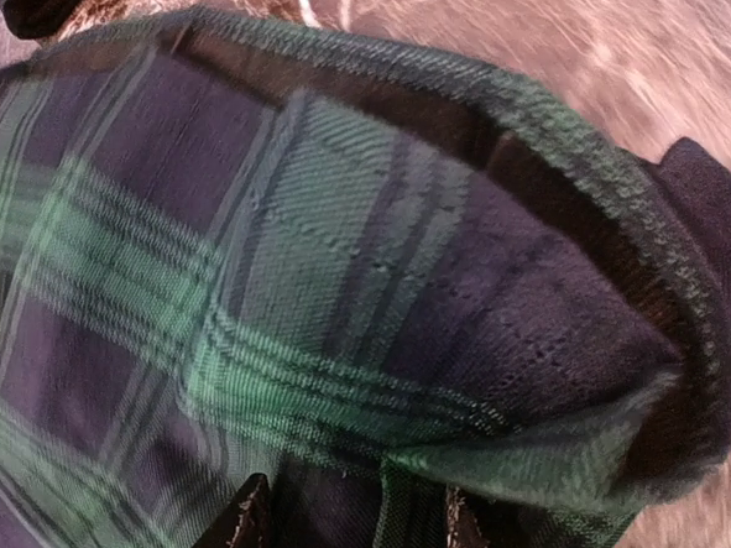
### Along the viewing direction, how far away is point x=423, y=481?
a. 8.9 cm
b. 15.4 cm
a.

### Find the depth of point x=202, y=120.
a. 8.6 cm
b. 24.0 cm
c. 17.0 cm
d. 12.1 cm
d.

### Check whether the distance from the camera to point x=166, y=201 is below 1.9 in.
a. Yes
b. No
b.

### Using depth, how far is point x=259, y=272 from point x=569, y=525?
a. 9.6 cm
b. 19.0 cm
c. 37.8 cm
a.

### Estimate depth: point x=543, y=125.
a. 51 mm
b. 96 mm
b.

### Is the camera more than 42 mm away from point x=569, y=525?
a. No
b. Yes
b.

